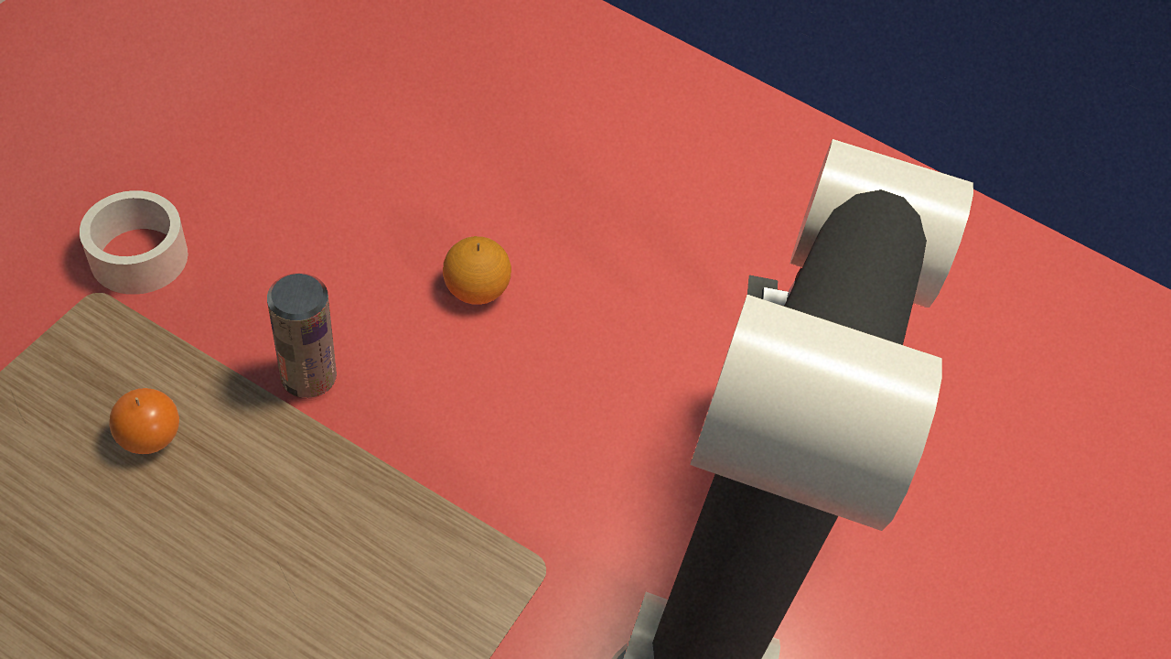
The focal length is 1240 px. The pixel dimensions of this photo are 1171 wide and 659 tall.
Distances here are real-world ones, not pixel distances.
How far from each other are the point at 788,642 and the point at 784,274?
418 millimetres

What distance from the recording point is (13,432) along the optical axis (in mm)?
1131

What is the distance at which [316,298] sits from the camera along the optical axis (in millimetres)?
1091

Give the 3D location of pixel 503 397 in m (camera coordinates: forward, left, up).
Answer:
(1.210, 0.080, -0.067)

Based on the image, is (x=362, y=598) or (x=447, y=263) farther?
(x=447, y=263)

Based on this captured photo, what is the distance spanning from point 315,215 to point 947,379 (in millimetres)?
685

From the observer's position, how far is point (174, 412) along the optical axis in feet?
3.662

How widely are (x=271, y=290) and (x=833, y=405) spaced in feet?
2.005

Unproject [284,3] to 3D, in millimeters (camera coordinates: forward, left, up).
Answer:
(1510, 367, 398)

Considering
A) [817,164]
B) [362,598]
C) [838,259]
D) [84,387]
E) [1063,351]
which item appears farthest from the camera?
[817,164]

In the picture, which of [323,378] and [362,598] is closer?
[362,598]

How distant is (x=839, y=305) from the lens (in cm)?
72.6

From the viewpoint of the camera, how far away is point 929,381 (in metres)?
0.650

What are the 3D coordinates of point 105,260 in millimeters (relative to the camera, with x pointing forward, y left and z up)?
(1198, 465, 67)

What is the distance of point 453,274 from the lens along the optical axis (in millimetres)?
1231

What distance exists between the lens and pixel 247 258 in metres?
1.277

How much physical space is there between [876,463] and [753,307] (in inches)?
4.16

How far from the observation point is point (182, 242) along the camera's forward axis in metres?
1.244

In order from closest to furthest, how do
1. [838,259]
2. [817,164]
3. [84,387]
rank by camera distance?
1. [838,259]
2. [84,387]
3. [817,164]

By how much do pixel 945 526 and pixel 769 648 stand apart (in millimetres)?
314

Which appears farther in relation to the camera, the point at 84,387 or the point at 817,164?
the point at 817,164

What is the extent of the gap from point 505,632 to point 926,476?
441 mm

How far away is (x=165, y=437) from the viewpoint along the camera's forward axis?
3.634ft
